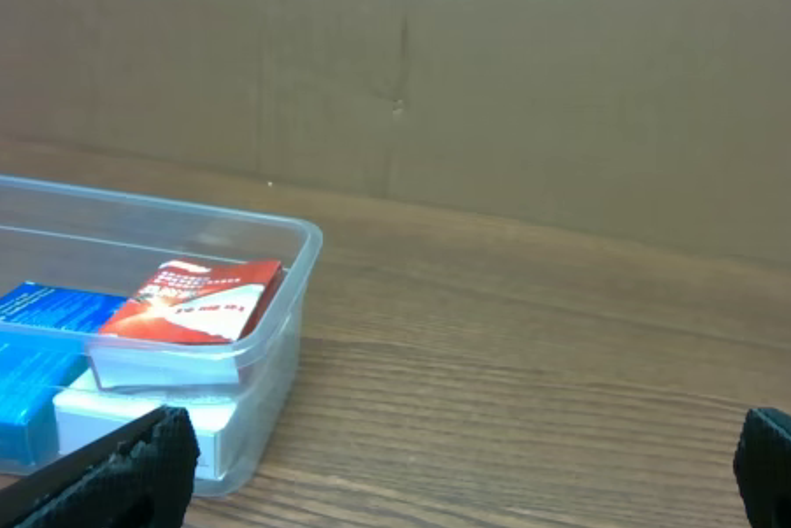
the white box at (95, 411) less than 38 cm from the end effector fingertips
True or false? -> True.
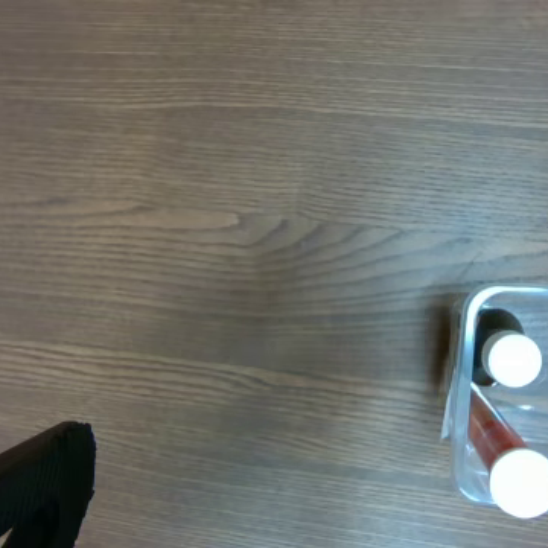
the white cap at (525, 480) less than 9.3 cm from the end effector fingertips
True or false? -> False.
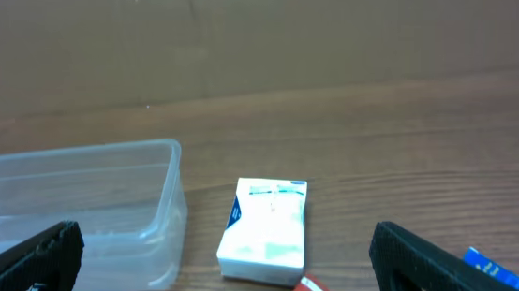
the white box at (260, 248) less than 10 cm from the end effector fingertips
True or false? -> False.
